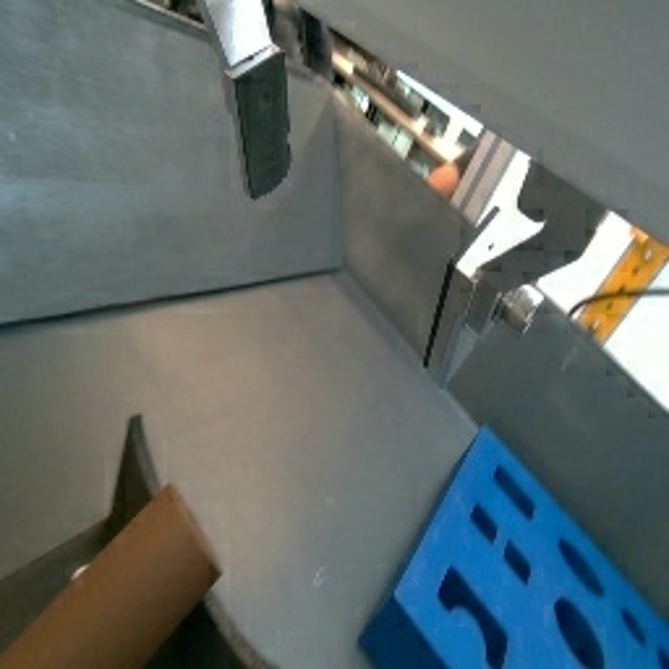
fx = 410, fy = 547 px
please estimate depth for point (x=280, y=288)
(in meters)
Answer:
0.509
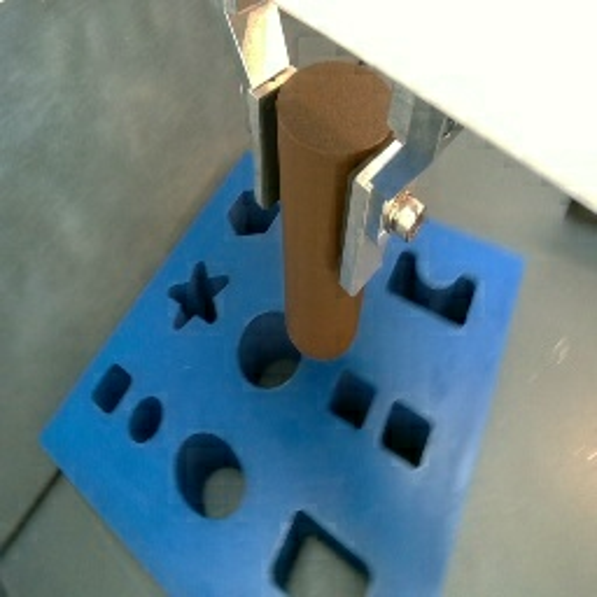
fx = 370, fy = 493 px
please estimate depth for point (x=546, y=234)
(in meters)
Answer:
0.301
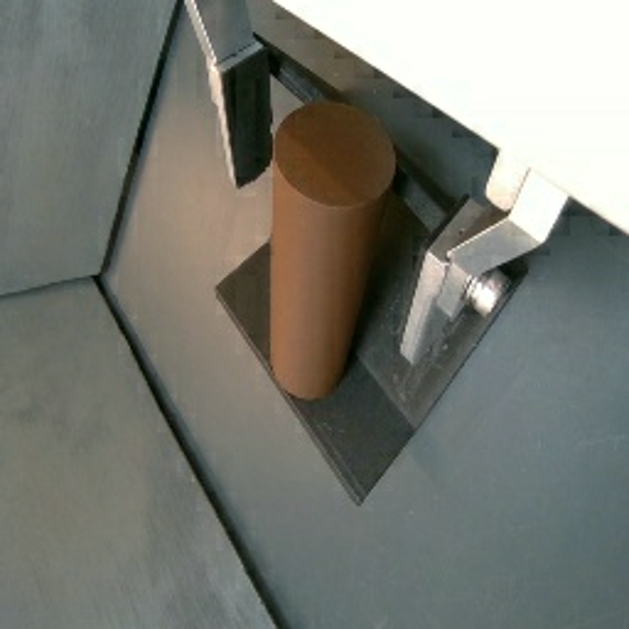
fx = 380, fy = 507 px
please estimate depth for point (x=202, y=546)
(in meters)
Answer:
0.273
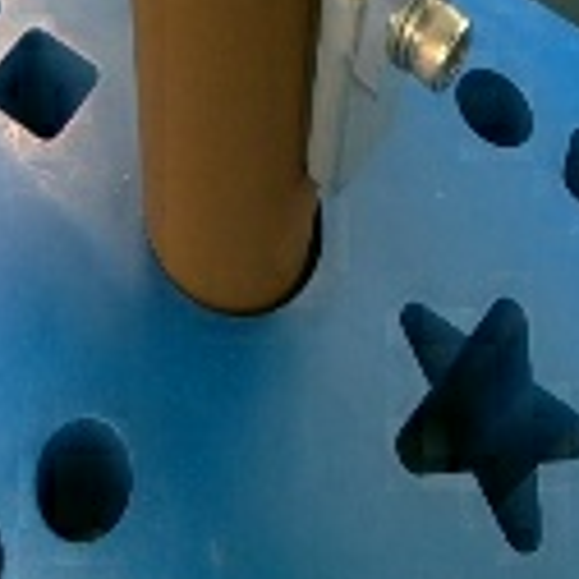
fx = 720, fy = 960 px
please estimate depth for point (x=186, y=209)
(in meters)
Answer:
0.138
